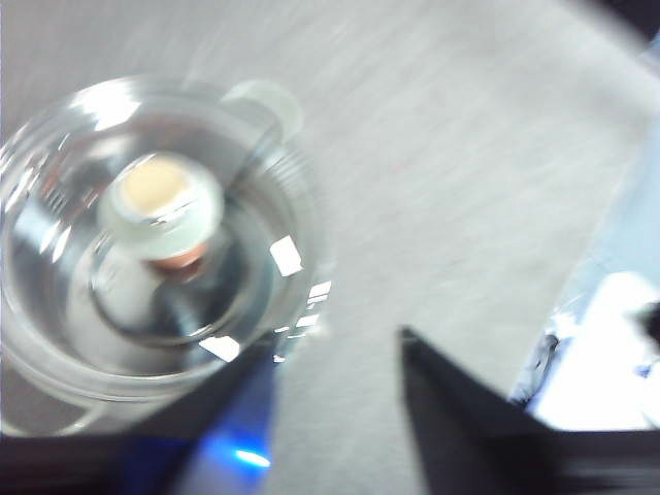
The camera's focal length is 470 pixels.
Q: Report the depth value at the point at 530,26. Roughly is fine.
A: ~29 inches
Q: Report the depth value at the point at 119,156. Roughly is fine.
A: ~15 inches
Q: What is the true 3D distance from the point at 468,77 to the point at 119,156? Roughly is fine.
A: ~19 inches
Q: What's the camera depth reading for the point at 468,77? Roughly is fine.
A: ~26 inches
